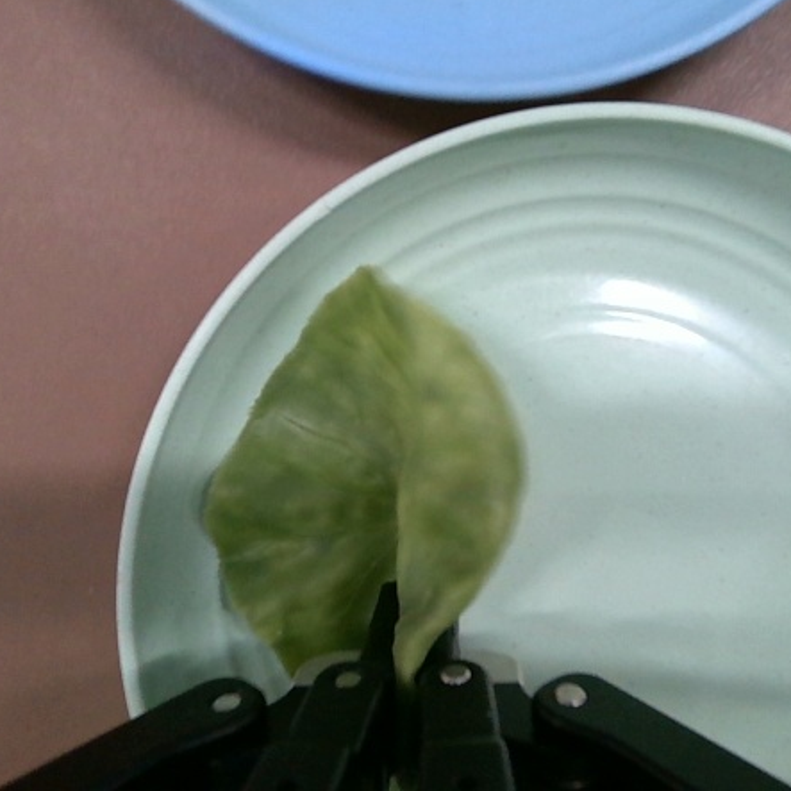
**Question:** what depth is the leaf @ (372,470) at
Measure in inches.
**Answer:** 5.7 inches

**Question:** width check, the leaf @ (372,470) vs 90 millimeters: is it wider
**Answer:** no

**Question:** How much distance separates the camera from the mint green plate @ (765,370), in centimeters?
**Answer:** 15.1 centimeters

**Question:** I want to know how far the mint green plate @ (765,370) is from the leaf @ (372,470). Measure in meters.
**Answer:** 0.088 meters

